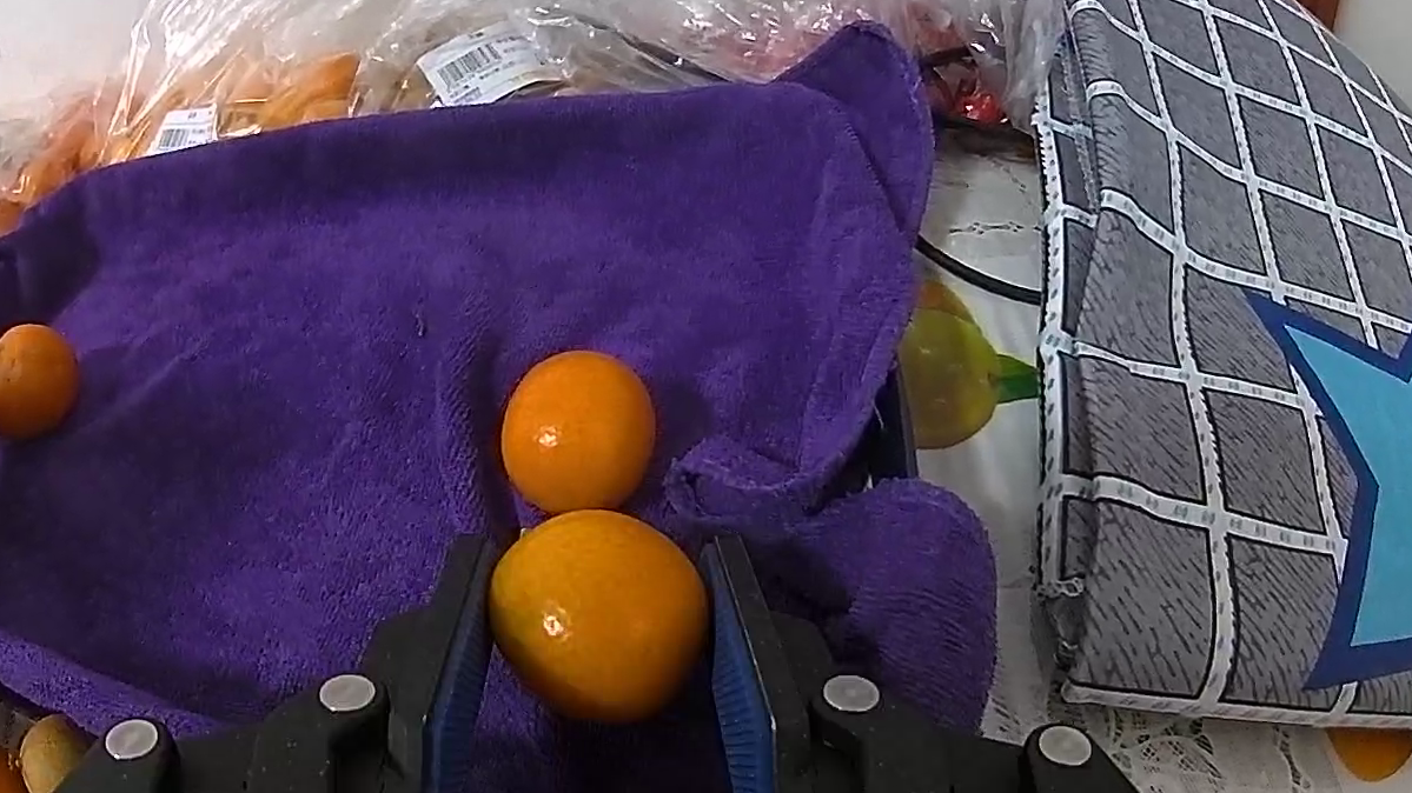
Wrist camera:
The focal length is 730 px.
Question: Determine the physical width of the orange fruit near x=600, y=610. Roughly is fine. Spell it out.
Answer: three centimetres

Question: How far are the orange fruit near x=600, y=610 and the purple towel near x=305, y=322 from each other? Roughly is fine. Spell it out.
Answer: sixteen centimetres

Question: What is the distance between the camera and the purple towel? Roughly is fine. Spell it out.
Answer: twenty-two centimetres

